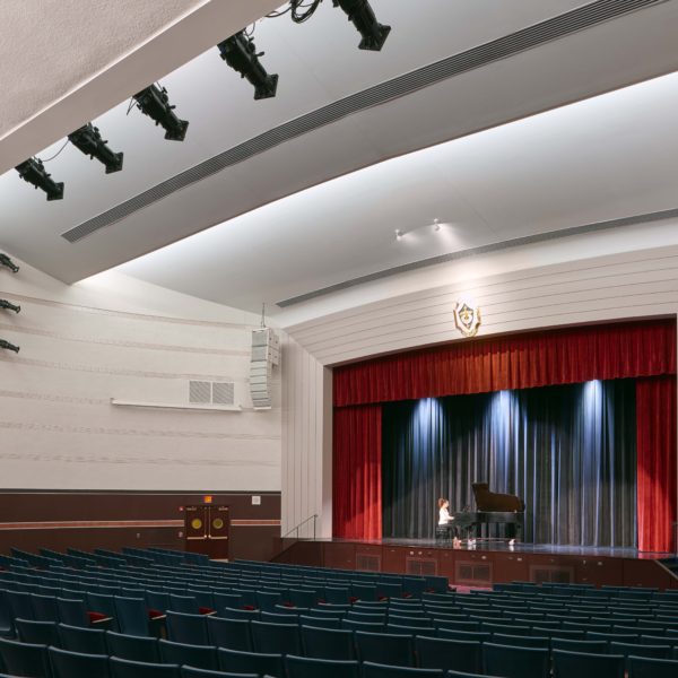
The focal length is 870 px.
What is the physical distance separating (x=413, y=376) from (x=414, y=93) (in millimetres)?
8958

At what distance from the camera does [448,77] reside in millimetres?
10148

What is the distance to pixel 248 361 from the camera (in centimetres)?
2041

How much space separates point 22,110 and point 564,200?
31.4 feet

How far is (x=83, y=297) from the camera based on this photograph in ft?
61.1

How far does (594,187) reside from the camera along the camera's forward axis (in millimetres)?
13336

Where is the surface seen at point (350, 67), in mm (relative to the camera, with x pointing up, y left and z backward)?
(3164, -138, -10117)

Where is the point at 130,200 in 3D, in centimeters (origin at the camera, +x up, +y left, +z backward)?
(228, 343, -1431)

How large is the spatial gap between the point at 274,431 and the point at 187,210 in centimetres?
745

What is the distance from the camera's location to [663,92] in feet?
36.9

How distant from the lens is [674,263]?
45.7ft

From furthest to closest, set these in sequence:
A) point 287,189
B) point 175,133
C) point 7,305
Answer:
point 7,305 → point 287,189 → point 175,133

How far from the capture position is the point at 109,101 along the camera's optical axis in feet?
21.1

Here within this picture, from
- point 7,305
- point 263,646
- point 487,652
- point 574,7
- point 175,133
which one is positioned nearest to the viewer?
point 487,652

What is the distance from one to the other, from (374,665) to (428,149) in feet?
32.4

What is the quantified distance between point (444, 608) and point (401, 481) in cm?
1334

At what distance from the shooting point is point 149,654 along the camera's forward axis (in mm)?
5367

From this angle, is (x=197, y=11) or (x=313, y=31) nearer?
(x=197, y=11)

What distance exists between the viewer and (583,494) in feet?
57.6

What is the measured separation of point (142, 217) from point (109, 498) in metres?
6.61

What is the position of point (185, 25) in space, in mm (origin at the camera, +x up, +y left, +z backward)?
(1934, 944, -5359)

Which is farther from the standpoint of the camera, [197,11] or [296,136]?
[296,136]

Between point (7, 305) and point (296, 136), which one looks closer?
point (296, 136)
